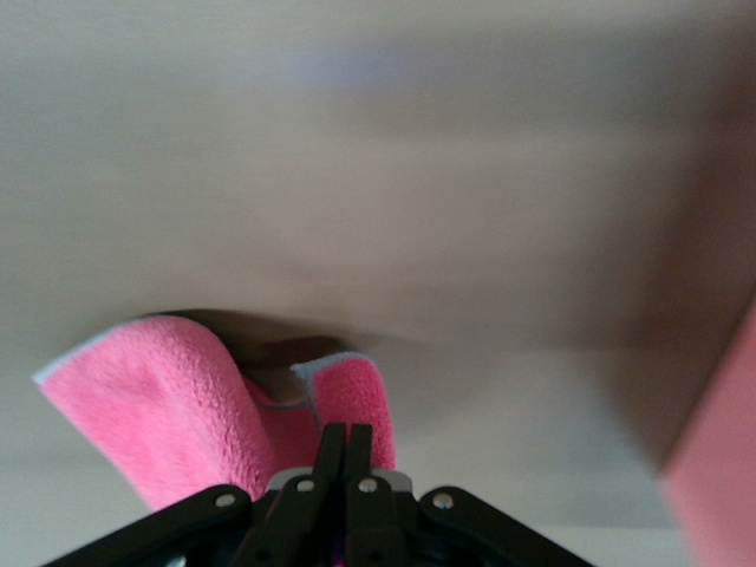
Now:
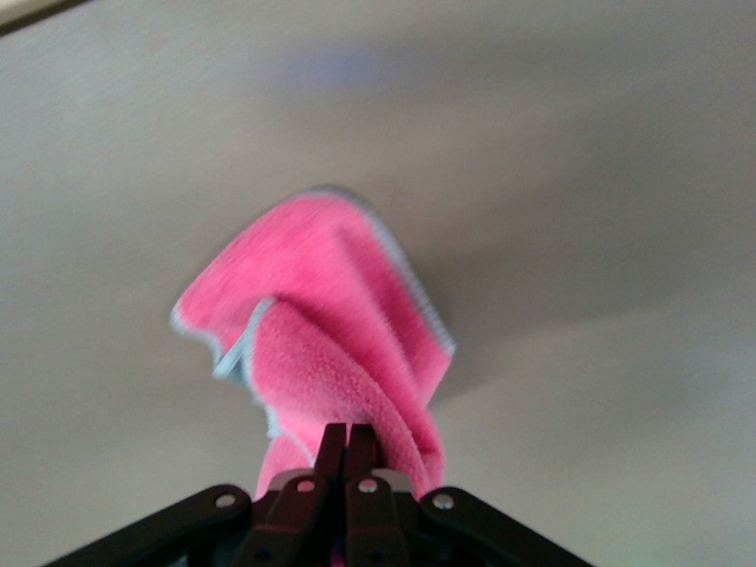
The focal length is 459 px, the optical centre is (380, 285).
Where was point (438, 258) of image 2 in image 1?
[179, 307]
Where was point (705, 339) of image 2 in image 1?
[435, 435]
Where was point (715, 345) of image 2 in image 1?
[444, 442]
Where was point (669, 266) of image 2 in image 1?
[400, 367]
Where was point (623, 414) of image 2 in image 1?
hidden
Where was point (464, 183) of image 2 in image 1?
[202, 251]
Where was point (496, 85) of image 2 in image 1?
[231, 175]
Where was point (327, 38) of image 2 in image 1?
[65, 93]
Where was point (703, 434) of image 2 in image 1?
hidden
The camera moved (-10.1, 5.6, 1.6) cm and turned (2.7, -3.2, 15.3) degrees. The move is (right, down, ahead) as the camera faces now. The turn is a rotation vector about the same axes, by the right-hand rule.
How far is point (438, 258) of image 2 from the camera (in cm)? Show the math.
Same point in image 1: (179, 307)
Lens distortion: small
Without the rotation = (179, 307) rotated by (-2.7, 3.2, -15.3) degrees = (223, 376)
Disparity in x = 223 - 438 = -215 px
Pixels from centre = 223 - 380 = -157 px
Depth = (focal length · move right - pixels from centre · move ahead) / disparity = (459 · (-10.1) - (-157) · 1.6) / (-215) = (-4635.9 - (-251.2)) / (-215) = -4384.7 / (-215) = 20.4 cm
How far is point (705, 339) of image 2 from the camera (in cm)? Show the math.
Same point in image 1: (435, 435)
Lens distortion: small
Without the rotation = (435, 435) rotated by (-2.7, 3.2, -15.3) degrees = (504, 437)
Disparity in x = 504 - 705 = -201 px
Pixels from centre = 504 - 380 = 124 px
Depth = (focal length · move right - pixels from centre · move ahead) / disparity = (459 · (-10.1) - 124 · 1.6) / (-201) = (-4635.9 - 198.4) / (-201) = -4834.3 / (-201) = 24.1 cm
